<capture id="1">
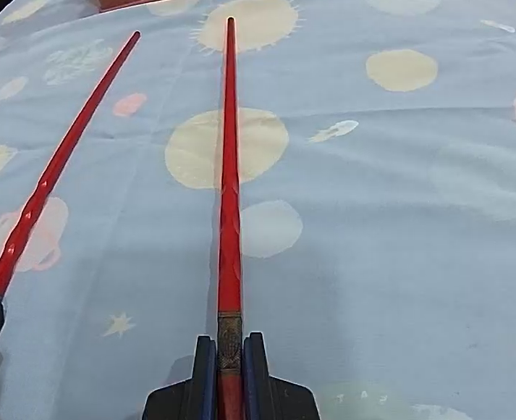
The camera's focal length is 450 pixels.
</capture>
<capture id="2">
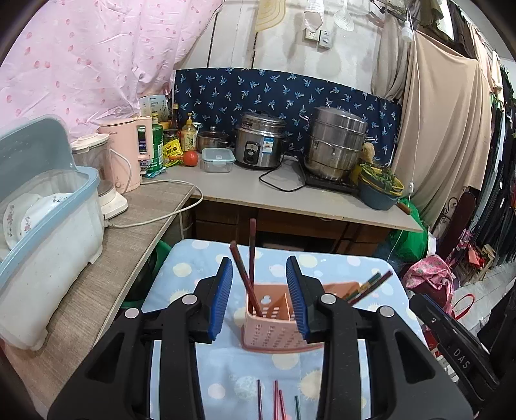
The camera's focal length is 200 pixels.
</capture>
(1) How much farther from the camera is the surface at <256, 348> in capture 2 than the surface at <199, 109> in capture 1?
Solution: 84 mm.
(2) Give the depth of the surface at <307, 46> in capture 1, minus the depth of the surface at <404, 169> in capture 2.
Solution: -751 mm.
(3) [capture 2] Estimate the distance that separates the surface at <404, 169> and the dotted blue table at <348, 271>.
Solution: Around 917 mm.
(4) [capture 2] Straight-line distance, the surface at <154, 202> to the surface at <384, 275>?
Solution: Around 604 mm.
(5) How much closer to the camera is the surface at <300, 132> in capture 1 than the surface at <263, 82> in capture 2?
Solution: 777 mm.
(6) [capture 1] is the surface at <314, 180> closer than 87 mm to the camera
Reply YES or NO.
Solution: NO.
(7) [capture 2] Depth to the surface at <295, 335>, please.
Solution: Around 255 mm.
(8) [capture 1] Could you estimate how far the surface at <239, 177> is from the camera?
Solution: Around 174 mm.
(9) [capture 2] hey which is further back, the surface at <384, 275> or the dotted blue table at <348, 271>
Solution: The dotted blue table at <348, 271>.
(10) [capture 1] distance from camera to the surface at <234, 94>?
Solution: Around 210 mm.
